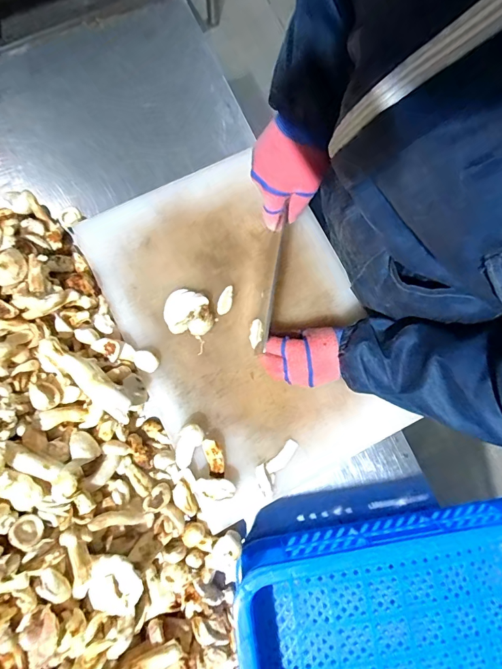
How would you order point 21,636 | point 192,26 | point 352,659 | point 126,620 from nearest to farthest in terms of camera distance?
point 21,636 < point 126,620 < point 352,659 < point 192,26

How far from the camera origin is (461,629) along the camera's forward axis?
47.6 centimetres

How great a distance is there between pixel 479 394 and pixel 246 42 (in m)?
1.968

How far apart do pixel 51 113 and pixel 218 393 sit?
521mm

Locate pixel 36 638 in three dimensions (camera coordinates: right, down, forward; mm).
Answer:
(-212, 300, 375)

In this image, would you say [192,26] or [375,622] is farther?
[192,26]

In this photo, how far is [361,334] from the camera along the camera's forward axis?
0.427 meters

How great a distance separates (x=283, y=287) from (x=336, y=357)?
5.21 inches

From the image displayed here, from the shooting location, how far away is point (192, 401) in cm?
50.1

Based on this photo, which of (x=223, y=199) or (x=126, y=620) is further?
(x=223, y=199)

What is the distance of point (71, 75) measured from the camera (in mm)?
625

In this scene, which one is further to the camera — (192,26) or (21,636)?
(192,26)

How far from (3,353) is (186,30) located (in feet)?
1.934

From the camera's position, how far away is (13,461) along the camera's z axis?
0.394 meters

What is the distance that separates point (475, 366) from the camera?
0.345 metres

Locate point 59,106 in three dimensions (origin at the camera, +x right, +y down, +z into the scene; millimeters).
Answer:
(-307, -365, 609)

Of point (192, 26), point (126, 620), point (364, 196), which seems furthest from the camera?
point (192, 26)

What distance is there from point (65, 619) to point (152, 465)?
0.171 m

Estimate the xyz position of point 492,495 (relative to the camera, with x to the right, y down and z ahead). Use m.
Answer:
(0.821, 0.548, 1.295)

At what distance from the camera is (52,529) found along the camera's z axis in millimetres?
423

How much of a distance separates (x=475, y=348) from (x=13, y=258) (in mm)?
518

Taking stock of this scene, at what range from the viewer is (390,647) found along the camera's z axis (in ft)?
1.536

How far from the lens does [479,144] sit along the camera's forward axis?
164 mm
